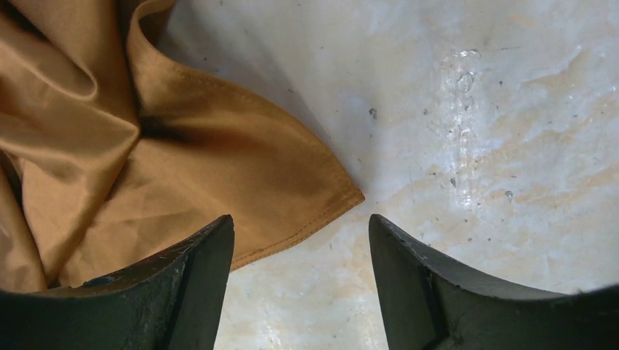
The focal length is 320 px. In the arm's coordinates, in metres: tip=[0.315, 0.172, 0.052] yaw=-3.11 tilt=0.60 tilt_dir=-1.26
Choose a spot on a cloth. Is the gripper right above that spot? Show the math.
Cloth: pixel (147, 149)
Spot straight below the gripper: (312, 196)
Error right in the picture ≈ -0.090 m
Error up in the picture ≈ 0.027 m
Picture right, in the arm's axes = (cos(yaw), sin(yaw)) = (cos(-3.11), sin(-3.11)) = (-1.000, -0.032)
Picture up, in the arm's axes = (-sin(yaw), cos(yaw)) = (0.032, -1.000)
Move = error right × picture right + error up × picture up = -0.090 × (-1.000, -0.032) + 0.027 × (0.032, -1.000) = (0.091, -0.024) m
Target = tip + move = (0.315, 0.172) + (0.091, -0.024) = (0.406, 0.148) m
Length of the move = √(0.091² + (-0.024)²) = 0.094 m
Lined up (within 0.02 m)? 0.094 ≥ 0.02, so no
